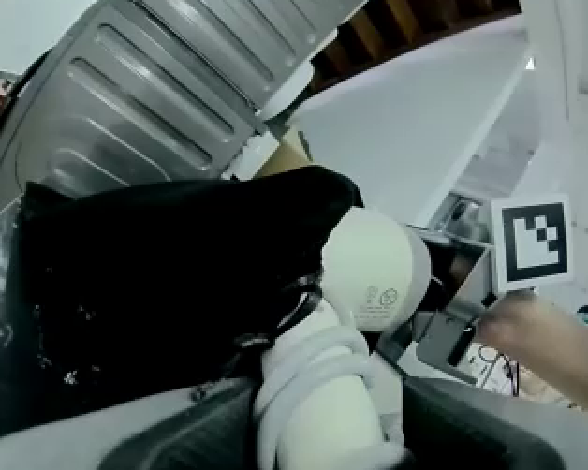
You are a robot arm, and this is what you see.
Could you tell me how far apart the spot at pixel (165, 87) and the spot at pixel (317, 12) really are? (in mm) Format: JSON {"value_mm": 461}
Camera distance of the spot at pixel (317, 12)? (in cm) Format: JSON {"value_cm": 67.6}
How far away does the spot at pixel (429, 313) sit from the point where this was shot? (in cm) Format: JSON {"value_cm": 20.6}
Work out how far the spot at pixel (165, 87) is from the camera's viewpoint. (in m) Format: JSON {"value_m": 0.608}
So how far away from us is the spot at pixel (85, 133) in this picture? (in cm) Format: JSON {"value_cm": 56.5}
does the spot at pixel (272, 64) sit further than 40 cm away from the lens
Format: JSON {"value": true}
